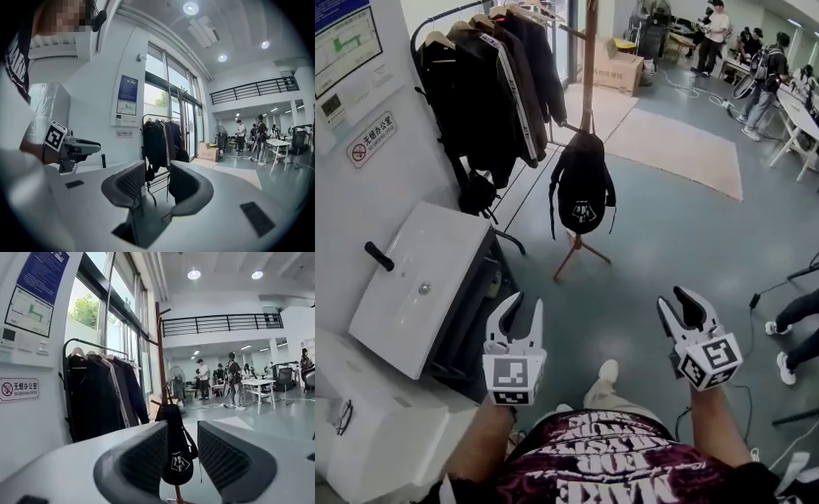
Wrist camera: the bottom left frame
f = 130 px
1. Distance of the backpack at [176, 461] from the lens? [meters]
0.653
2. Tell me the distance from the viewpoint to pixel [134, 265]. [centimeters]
306.0
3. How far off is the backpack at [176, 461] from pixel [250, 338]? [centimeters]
583.0
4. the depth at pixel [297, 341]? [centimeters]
324.6
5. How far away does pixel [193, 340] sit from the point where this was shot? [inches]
197.4
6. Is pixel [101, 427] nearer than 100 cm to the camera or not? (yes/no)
Yes.
